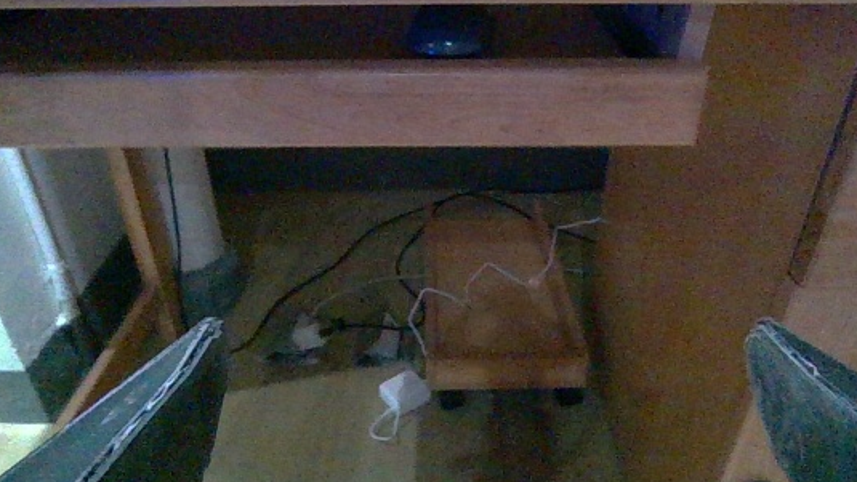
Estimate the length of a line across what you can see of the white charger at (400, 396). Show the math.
True size ~ 11.4 cm
Endpoints: (369, 430), (419, 378)
Size in pixels = sqrt((419 - 369)**2 + (430 - 378)**2) = 72 px
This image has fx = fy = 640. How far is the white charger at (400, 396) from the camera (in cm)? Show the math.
Distance from the camera = focal length * true size / size in pixels = 640 * 11.4 / 72 = 101.3 cm
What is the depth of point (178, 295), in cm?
117.5
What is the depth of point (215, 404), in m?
0.096
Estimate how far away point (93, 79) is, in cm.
36.2
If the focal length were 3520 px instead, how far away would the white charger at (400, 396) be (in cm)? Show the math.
Distance from the camera = focal length * true size / size in pixels = 3520 * 11.4 / 72 = 557.3 cm
